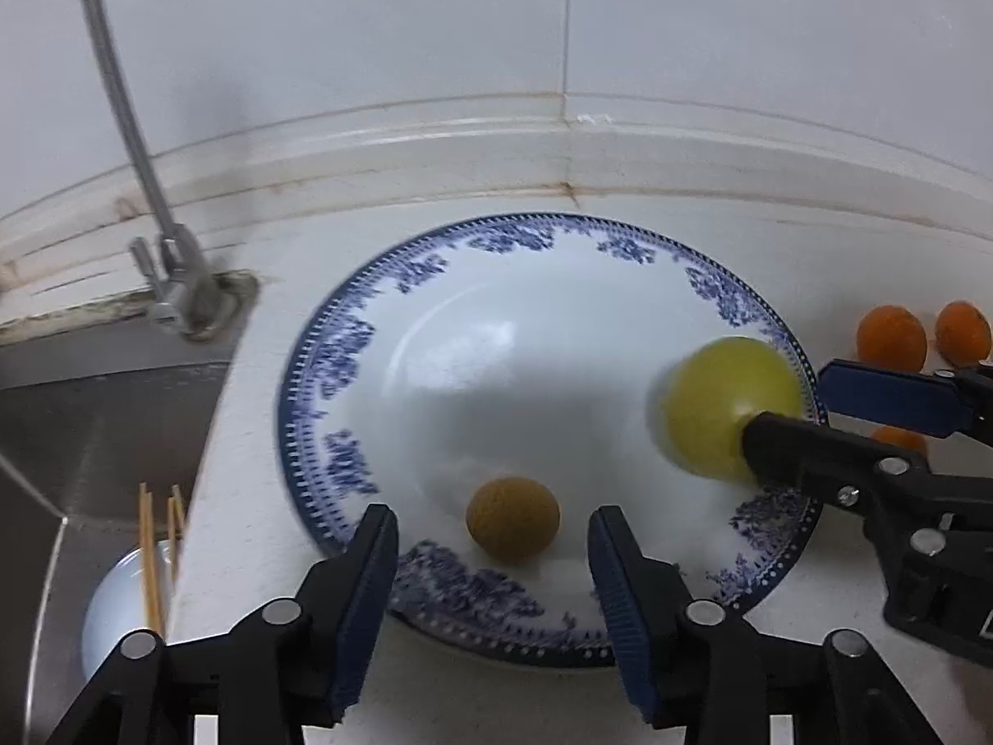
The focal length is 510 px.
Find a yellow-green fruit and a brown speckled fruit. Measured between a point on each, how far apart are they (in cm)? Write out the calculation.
Yellow-green fruit: pixel (733, 378), depth ≈ 14.4 cm
Brown speckled fruit: pixel (514, 515), depth ≈ 14.7 cm
Gap across the image ≈ 8.0 cm
Depth gap = 14.7 - 14.4 = 0.3 cm
Distance = sqrt(gap across the image^2 + depth gap^2) = sqrt(8.0^2 + 0.3^2) = 8.0 cm
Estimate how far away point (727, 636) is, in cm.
6.9
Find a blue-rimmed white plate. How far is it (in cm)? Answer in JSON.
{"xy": [514, 345], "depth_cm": 21.3}
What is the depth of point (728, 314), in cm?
21.7
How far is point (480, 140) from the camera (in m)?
0.279
